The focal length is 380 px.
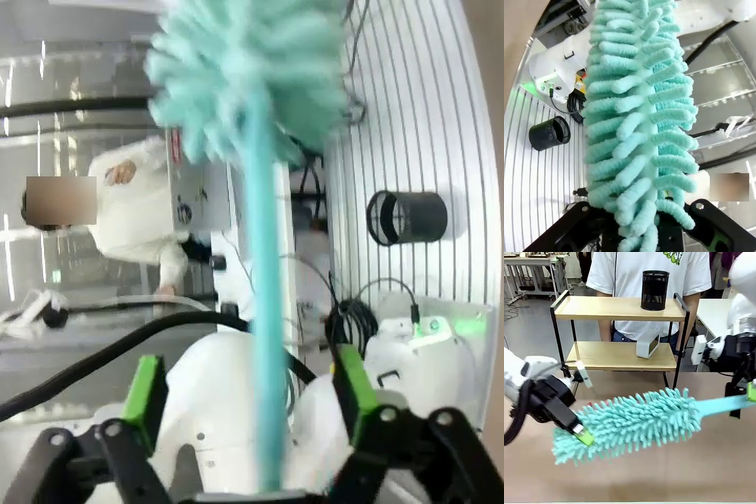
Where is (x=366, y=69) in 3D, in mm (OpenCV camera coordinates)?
(218, -339, 626)

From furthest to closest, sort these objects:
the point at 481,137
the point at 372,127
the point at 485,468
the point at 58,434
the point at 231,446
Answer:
1. the point at 372,127
2. the point at 481,137
3. the point at 231,446
4. the point at 58,434
5. the point at 485,468

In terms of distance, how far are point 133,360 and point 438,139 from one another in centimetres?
240.0

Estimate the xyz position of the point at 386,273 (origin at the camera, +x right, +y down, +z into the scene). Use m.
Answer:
(0.244, 0.038, 0.650)

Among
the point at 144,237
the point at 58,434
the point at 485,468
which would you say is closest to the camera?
the point at 485,468

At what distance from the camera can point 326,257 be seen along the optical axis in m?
0.85

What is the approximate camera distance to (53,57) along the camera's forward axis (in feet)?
6.99

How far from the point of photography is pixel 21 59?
202.6 cm

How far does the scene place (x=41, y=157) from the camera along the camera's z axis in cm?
213.1

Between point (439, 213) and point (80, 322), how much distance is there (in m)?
2.39

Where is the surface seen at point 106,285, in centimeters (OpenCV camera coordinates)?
(-96.1, 21.8, 235.7)

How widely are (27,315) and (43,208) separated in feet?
1.53

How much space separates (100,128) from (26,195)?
120.9cm

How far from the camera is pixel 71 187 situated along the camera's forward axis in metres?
1.34

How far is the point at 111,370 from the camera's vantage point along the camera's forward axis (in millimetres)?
2368

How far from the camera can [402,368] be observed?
44.9 cm

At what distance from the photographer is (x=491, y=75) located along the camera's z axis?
27.5 cm

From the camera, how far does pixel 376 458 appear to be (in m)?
0.09

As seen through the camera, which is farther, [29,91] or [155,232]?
[29,91]

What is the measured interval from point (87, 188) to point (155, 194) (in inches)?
10.93

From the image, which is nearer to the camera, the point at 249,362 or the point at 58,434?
the point at 58,434

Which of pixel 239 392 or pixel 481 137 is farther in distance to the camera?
pixel 481 137

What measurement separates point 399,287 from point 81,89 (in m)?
2.44
